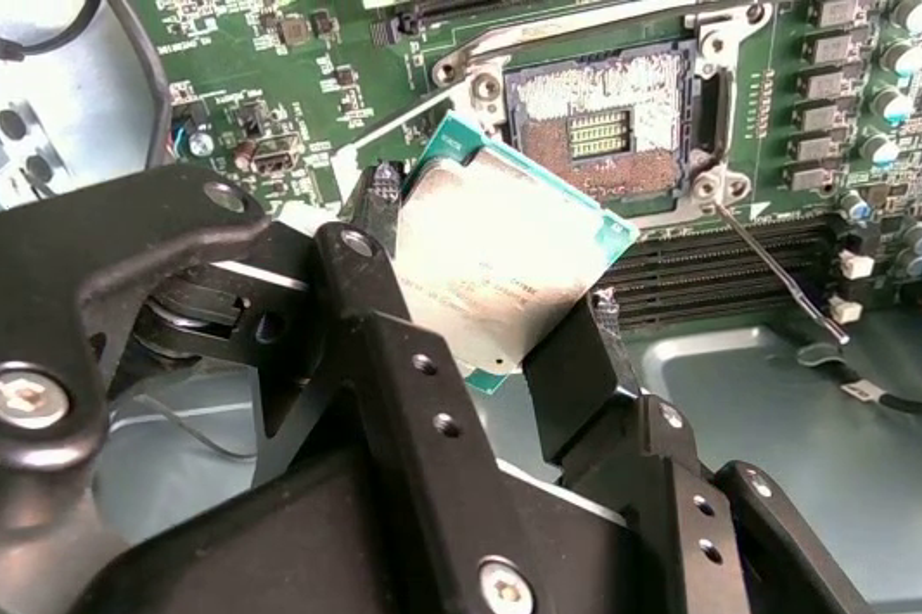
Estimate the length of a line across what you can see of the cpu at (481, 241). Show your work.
Actual size ≈ 4.5 cm
Edge pixels: (408, 176), (563, 314)
Size in the image = √((563 - 408)² + (314 - 176)²) = 208 px
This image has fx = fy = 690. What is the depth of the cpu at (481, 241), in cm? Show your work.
Distance from the camera = focal length × actual size / size in the image = 690 × 4.5 / 208 = 14.9 cm
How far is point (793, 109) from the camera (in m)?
0.221
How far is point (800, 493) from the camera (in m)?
0.224
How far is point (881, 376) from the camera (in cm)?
25.1
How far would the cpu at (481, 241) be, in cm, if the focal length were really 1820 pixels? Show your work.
Distance from the camera = focal length × actual size / size in the image = 1820 × 4.5 / 208 = 39.4 cm
